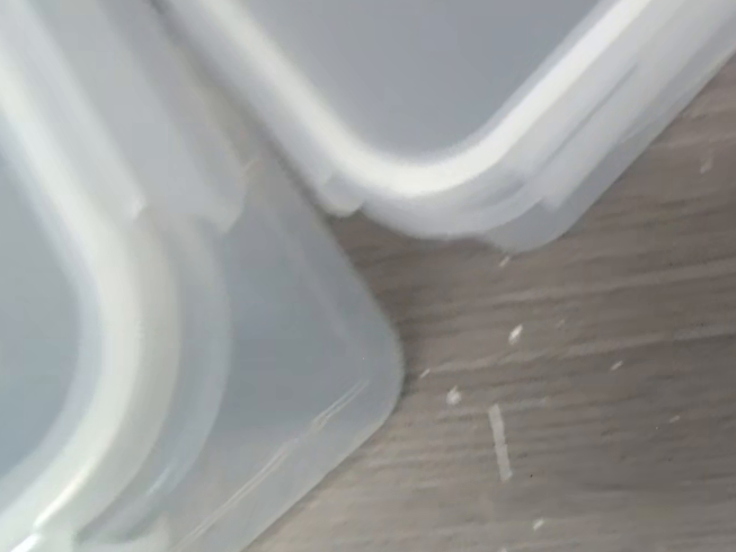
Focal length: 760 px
What's the straight distance from the spot at (455, 355) over to the spot at (730, 208)? Report lengths in mm. A rough figure will do. Just the number. -> 77
Could you work out the distance between the spot at (345, 463) and the spot at (679, 502)? Report lengths in mm. A rough figure will do. Just the number. -> 84
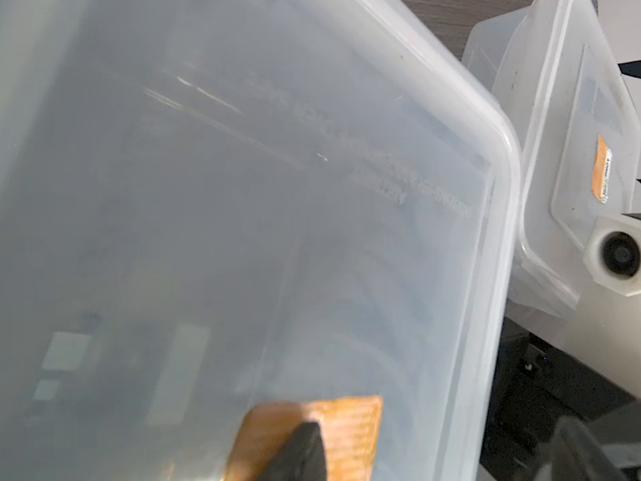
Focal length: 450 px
What's the straight distance from the spot at (617, 124) over to the spot at (546, 52)? Report lengths in mm. A rough figure will do. Just the number. -> 94
Could you work out the distance between the spot at (17, 33) and the spot at (617, 200)? Report lengths in mm. A rough figure will do. Just the number. -> 320
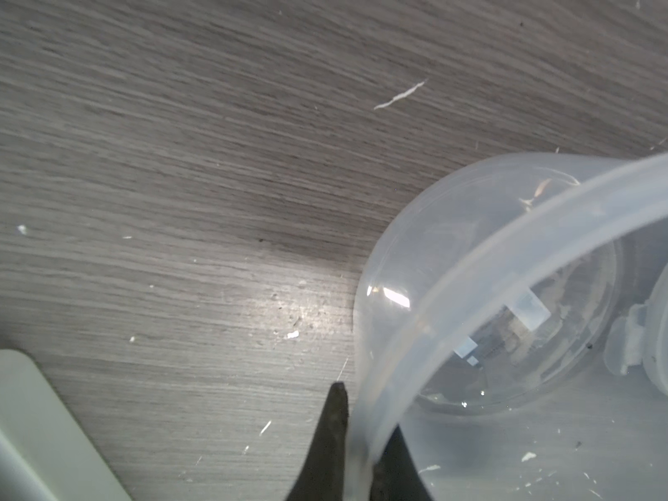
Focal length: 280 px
What's the straight distance from the spot at (320, 130) over to the spot at (336, 132)? Report lengths in mm. A rough figure will do. Just the number. -> 6
Could you work out the distance between the spot at (386, 165) and the spot at (594, 130)? Report lengths in mm. A rough figure will do. Just the number. -> 104
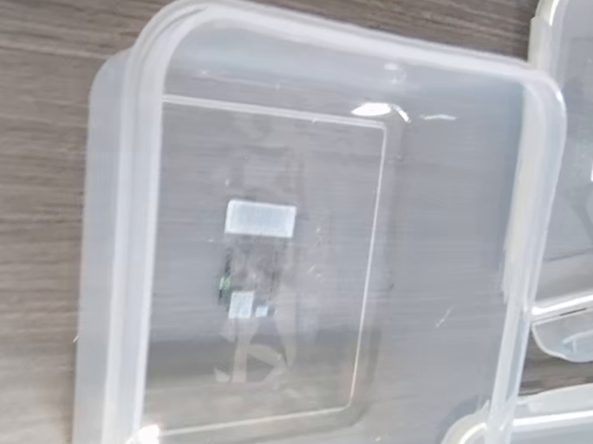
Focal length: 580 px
What's the straight distance from the open rectangular lunch box located at (299, 305) over to the spot at (391, 108)? Report lengths in mm. A rough figure will do. Just the number. -> 97
Could you work out the distance between the spot at (312, 303) and the spot at (446, 197)? Report lengths in mm. A rough figure will do. Just the number. -> 93
